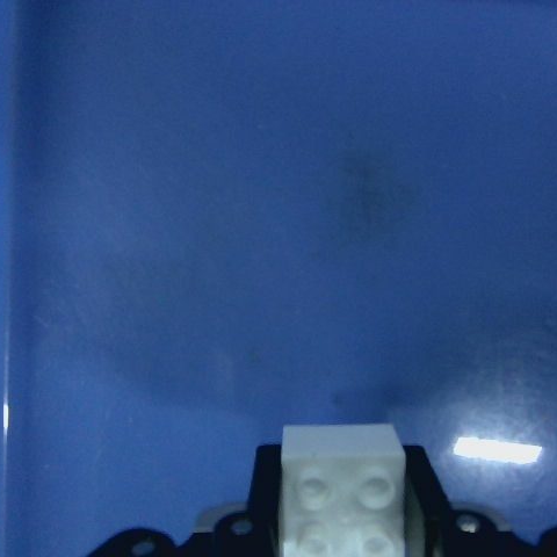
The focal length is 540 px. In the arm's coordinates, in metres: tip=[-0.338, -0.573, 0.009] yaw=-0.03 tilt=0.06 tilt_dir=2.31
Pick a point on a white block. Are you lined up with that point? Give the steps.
White block: pixel (342, 470)
Spot straight below the gripper: (345, 473)
Error right in the picture ≈ -0.001 m
Error up in the picture ≈ 0.011 m
Picture right, in the arm's axes = (cos(yaw), sin(yaw)) = (cos(-0.03), sin(-0.03)) = (1.000, -0.030)
Picture up, in the arm's axes = (-sin(yaw), cos(yaw)) = (0.030, 1.000)
Move = error right × picture right + error up × picture up = -0.001 × (1.000, -0.030) + 0.011 × (0.030, 1.000) = (-0.001, 0.011) m
Goal = tip + move = (-0.338, -0.573) + (-0.001, 0.011) = (-0.339, -0.562) m
Distance to move = √((-0.001)² + 0.011²) = 0.011 m
Lined up (within 0.02 m)? 0.011 < 0.02, so yes
